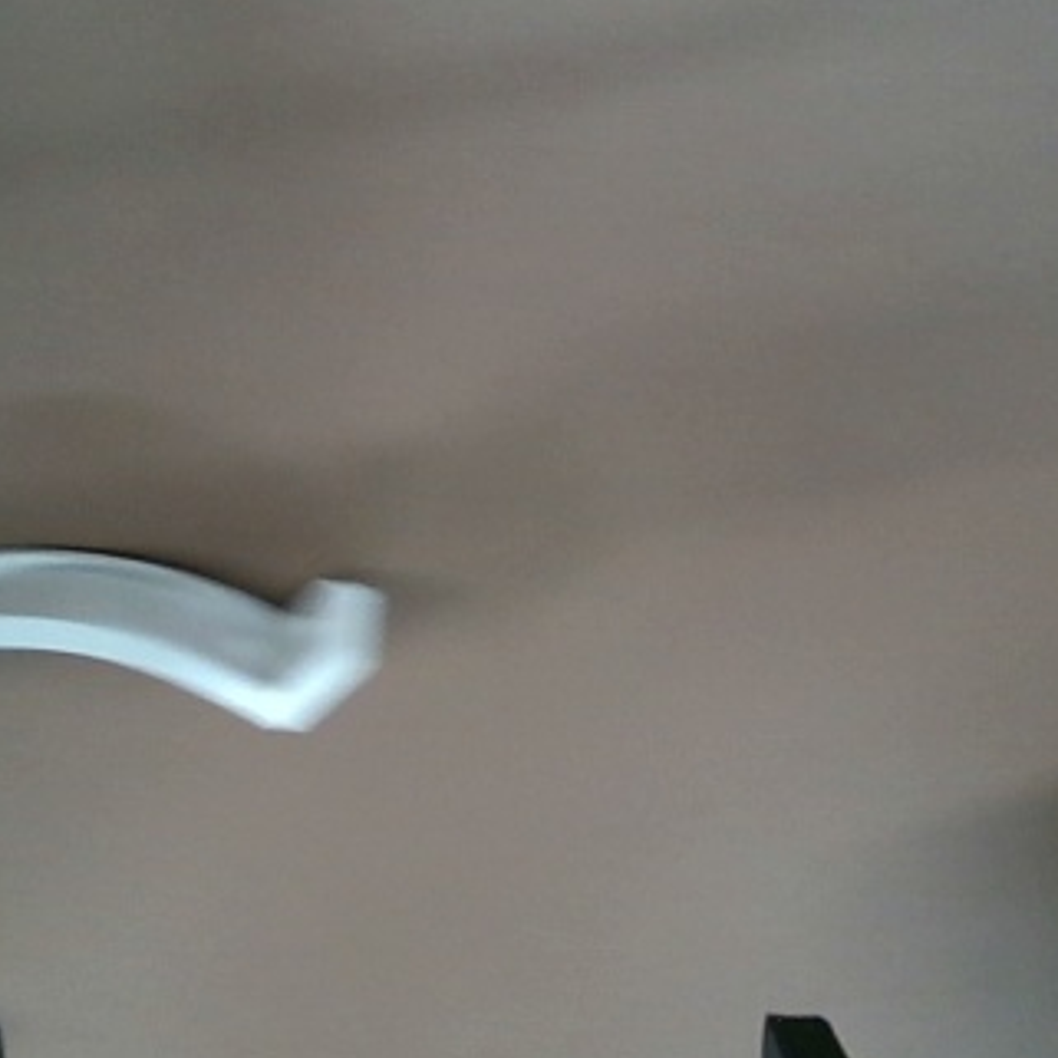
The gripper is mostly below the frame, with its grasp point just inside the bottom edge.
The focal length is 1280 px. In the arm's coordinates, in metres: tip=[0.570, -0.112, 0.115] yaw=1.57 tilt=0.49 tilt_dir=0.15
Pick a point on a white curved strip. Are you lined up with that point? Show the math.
White curved strip: at (275, 664)
Where the gripper would land: (372, 546)
Error right in the image ≈ -0.021 m
Error up in the image ≈ -0.017 m
Image right, in the arm's axes = (cos(yaw), sin(yaw)) = (cos(1.57), sin(1.57)) = (0.001, 1.000)
Image up, in the arm's axes = (-sin(yaw), cos(yaw)) = (-1.000, 0.001)
Move = error right · image right + error up · image up = -0.021 · (0.001, 1.000) + (-0.017) · (-1.000, 0.001) = (0.017, -0.021) m
Target = tip + move = (0.570, -0.112) + (0.017, -0.021) = (0.587, -0.133) m
Length of the move = √(0.017² + (-0.021)²) = 0.027 m
Lined up (within 0.02 m)? 0.027 ≥ 0.02, so no
